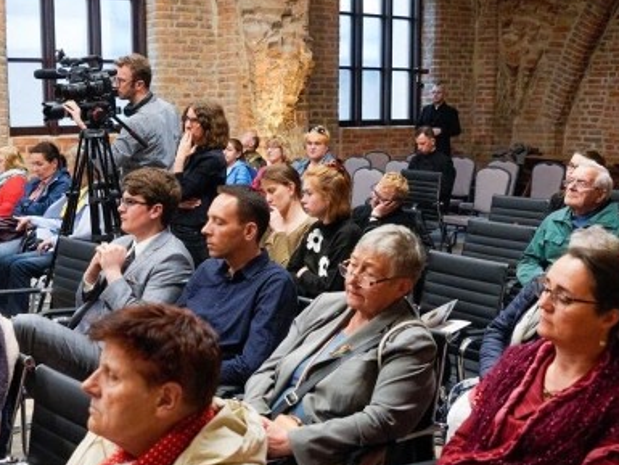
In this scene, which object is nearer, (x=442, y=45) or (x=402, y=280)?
(x=402, y=280)

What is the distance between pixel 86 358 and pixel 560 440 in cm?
176

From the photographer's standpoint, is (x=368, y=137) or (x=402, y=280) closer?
(x=402, y=280)

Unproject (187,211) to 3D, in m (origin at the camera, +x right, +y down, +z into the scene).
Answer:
(-0.63, -0.11, 4.86)

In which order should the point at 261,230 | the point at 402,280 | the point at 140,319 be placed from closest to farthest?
1. the point at 140,319
2. the point at 402,280
3. the point at 261,230

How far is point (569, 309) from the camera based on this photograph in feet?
7.31

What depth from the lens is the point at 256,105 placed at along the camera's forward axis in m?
10.1

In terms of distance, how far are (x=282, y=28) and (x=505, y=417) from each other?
27.1 feet

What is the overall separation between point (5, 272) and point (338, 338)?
3594 mm

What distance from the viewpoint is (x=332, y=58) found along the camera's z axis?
11014 mm

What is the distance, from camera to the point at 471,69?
41.4 feet

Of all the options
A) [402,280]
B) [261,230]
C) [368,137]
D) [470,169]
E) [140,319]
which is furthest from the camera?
[368,137]

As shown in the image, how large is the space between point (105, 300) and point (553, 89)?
9643 mm

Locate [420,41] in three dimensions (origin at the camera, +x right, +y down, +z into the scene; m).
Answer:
(1.41, -2.45, 12.20)

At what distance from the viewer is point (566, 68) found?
12058 mm

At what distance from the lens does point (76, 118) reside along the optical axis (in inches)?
205

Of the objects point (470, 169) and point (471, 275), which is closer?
point (471, 275)

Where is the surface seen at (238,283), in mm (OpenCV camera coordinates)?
(-255, 185, 3400)

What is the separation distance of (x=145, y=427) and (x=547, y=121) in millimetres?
11250

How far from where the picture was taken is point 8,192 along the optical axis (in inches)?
266

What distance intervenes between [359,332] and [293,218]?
2076 millimetres

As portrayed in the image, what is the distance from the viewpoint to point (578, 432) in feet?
6.97

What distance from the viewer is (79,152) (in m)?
5.42
